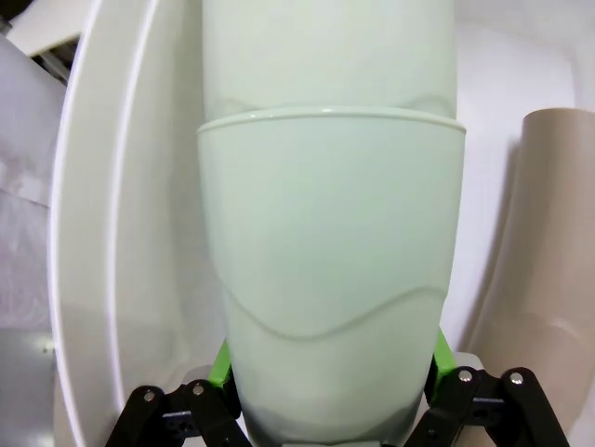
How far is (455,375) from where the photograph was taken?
9.0cm

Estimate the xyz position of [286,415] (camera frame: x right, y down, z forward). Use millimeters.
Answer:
(-3, 53, 87)

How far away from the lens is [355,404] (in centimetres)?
8.2

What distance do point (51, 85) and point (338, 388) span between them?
1.594ft

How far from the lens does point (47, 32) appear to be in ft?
2.481

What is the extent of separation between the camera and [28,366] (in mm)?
390

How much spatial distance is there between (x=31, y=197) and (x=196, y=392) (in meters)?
0.449

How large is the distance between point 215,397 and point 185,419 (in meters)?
0.012

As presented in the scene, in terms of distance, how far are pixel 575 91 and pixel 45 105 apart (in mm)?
641

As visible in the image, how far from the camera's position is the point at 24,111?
0.982 ft

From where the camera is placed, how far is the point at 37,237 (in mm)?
391

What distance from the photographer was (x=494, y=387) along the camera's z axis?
8.4 centimetres

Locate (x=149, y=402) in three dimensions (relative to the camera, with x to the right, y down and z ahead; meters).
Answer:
(-0.044, 0.051, 0.084)

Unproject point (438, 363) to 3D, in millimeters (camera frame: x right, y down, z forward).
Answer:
(46, 44, 99)

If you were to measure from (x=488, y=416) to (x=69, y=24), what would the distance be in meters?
1.217

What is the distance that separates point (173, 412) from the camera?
0.086 metres

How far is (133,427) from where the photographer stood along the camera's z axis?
0.248ft
